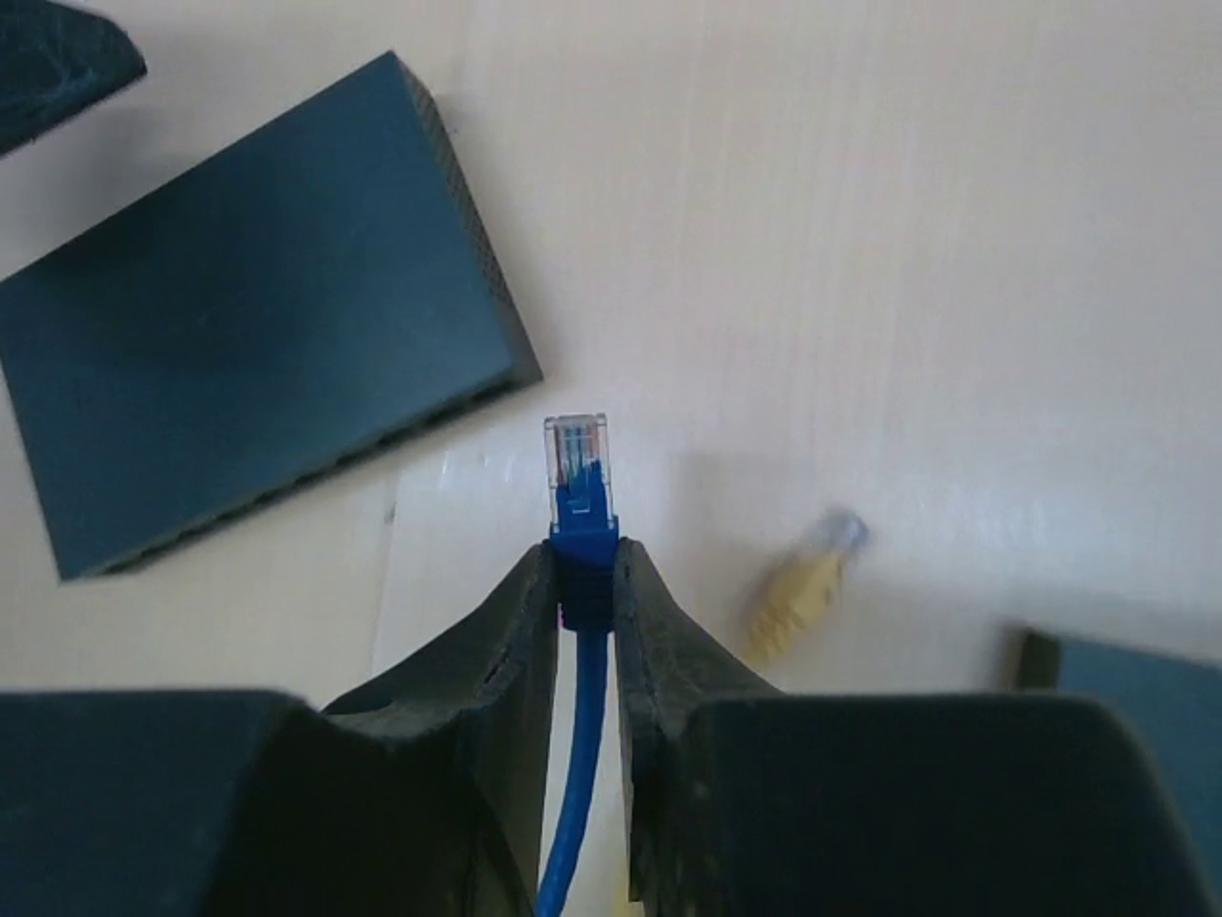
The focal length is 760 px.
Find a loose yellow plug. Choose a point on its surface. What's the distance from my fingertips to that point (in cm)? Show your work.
Where the fingertips would meet: pixel (588, 561), depth ≈ 14.9 cm
Loose yellow plug: pixel (806, 581), depth ≈ 19.1 cm
Forward = object depth - fingertip depth = 19.1 - 14.9 = 4.2 cm
Right of the fingertips ≈ 5.4 cm
Down from the fingertips ≈ 1.1 cm
Distance = √(forward² + right² + down²) = √(4.2² + 5.4² + 1.1²) = 6.9 cm
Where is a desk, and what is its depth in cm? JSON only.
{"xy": [860, 230], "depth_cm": 20.9}
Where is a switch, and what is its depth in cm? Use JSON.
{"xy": [251, 325], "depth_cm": 22.2}
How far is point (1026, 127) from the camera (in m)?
0.201
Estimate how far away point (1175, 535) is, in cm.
18.5
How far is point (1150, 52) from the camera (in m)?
0.196
